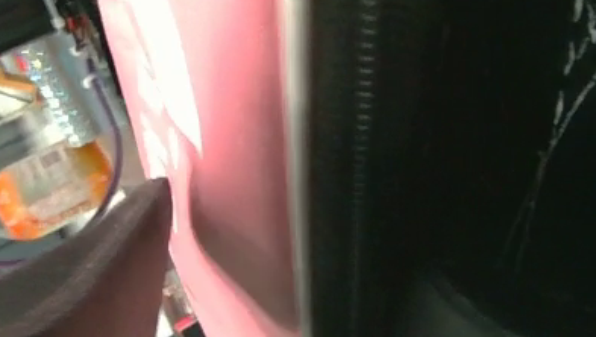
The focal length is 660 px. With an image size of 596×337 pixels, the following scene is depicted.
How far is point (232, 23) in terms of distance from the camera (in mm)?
98

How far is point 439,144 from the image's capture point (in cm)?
11.3

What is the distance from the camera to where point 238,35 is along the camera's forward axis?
99 millimetres

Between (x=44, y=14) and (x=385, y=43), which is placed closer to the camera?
(x=385, y=43)

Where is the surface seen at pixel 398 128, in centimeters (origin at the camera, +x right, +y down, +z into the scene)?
(1.4, -0.6, 9.2)

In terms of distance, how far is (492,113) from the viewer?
0.316 ft

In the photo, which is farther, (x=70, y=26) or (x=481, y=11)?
(x=70, y=26)

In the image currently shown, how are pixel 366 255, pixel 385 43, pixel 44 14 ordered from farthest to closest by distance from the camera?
pixel 44 14 > pixel 366 255 > pixel 385 43

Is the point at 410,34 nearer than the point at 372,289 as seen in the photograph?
Yes

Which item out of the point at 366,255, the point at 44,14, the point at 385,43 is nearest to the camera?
the point at 385,43

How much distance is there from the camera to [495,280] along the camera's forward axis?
0.303ft

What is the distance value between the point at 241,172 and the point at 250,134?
0.013 meters

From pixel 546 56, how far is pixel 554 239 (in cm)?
3.0

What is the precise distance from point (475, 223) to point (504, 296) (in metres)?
0.032

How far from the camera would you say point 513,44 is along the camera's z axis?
0.279ft

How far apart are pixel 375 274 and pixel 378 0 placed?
0.155 feet

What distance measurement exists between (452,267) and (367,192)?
1.6cm

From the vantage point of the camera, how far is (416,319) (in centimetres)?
9.1

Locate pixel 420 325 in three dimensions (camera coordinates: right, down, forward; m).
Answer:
(0.016, 0.020, 0.088)

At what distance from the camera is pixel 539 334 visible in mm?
64

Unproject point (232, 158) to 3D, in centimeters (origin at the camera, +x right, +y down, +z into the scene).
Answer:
(-1.2, -0.2, 12.0)

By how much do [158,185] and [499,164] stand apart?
0.223ft

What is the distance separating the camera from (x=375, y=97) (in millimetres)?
87
